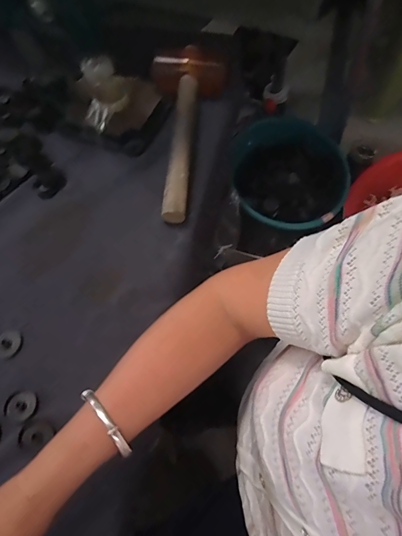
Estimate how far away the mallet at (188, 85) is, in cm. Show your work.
Opposite edges: (170, 50), (183, 223)
Real span ≈ 24.7 cm
Apparent span = √((183 − 170)² + (223 − 50)²) = 173 px
Focal length ≈ 360 px
Distance = focal length × real span / apparent span = 360 × 24.7 / 173 = 51.4 cm
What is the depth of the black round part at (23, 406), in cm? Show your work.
Opposite edges: (4, 406), (38, 406)
Real span ≈ 3.5 cm
Apparent span = 38 − 4 = 34 px
Distance = focal length × real span / apparent span = 360 × 3.5 / 34 = 37.1 cm
